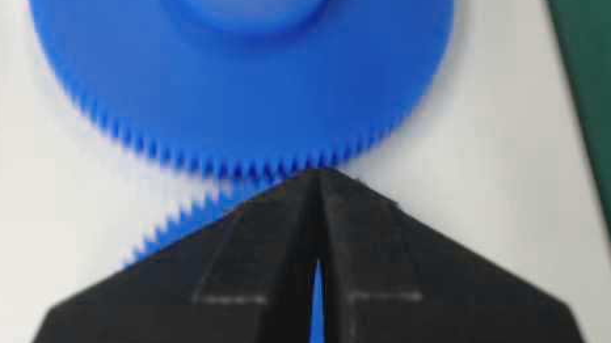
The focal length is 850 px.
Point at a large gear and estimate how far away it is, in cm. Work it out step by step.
Pixel: (243, 1)
Endpoints: (32, 10), (451, 10)
Size in pixels = 451 − 32 = 419 px
Actual size ≈ 15.6 cm
Depth = focal length × actual size / size in pixels = 850 × 15.6 / 419 = 31.6 cm
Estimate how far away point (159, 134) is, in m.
0.29
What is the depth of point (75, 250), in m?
0.29
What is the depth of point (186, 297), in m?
0.09
